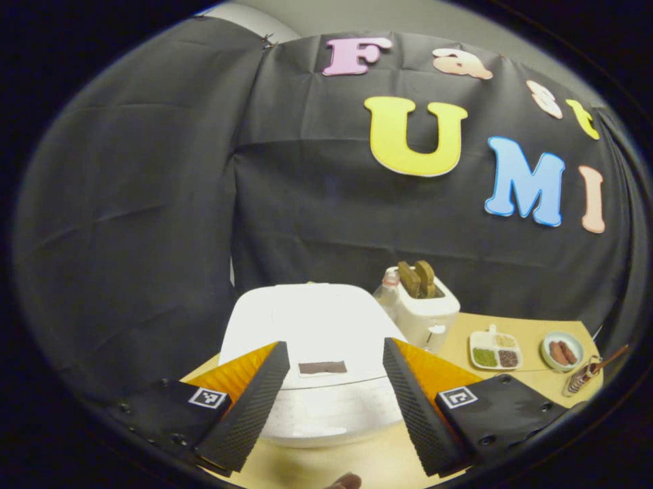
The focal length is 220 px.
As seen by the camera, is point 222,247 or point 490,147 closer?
point 490,147

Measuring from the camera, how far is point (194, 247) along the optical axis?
604 mm

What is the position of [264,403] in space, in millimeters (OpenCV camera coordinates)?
(-34, 94, 81)

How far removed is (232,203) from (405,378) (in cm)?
76.1

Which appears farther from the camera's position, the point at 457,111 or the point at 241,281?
the point at 241,281

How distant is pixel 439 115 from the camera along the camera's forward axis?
41.9 cm

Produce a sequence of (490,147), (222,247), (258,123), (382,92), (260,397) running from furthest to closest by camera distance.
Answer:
(222,247)
(258,123)
(382,92)
(490,147)
(260,397)

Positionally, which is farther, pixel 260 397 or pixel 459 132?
pixel 459 132

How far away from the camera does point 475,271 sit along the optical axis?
19.25 inches

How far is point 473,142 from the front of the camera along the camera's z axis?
1.359 feet

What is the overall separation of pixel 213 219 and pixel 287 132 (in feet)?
1.31

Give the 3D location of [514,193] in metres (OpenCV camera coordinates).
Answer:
(0.497, -0.158, 0.401)

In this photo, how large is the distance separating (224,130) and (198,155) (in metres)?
0.15

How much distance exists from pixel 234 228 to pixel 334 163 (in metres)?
0.42

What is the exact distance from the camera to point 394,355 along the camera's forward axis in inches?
4.58

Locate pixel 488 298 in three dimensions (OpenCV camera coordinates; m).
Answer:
(0.472, 0.178, 0.487)

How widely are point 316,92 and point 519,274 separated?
0.87 meters

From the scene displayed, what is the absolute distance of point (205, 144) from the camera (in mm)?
556

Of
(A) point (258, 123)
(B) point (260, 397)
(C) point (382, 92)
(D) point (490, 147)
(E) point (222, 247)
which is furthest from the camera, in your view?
(E) point (222, 247)

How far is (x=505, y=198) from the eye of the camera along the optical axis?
416 mm

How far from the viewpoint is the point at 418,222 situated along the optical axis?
514mm

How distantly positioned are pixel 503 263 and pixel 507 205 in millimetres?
184

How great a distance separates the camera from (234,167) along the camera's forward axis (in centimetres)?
66.1
